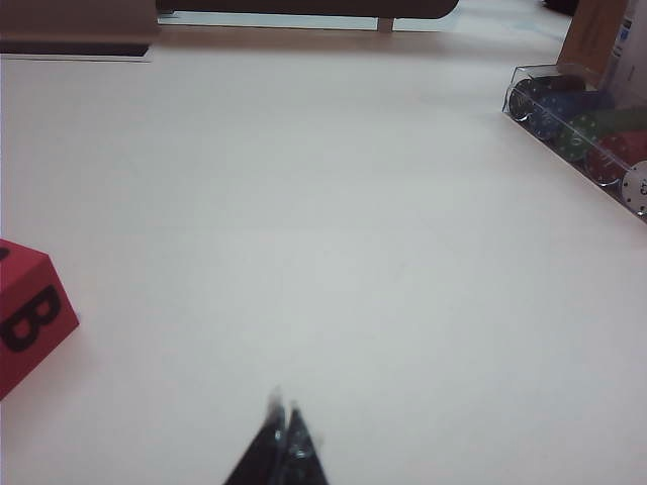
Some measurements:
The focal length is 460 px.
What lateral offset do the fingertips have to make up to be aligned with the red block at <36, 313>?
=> left 131mm
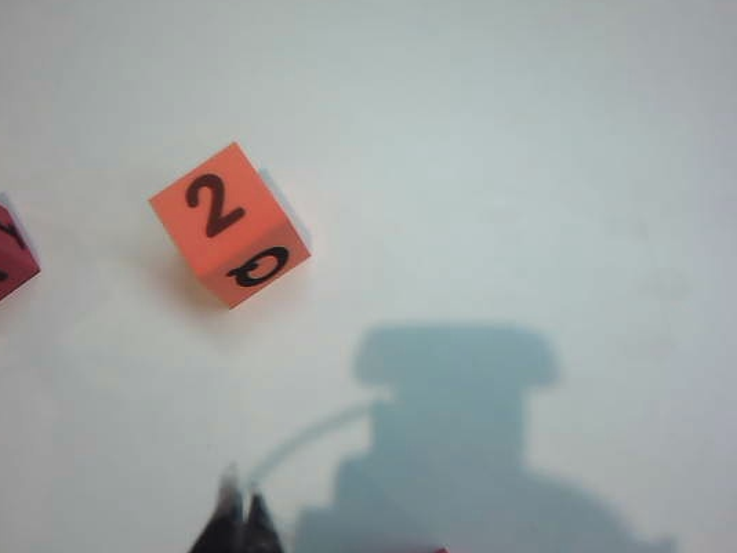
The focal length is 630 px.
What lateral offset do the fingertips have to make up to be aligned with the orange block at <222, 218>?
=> left 32mm
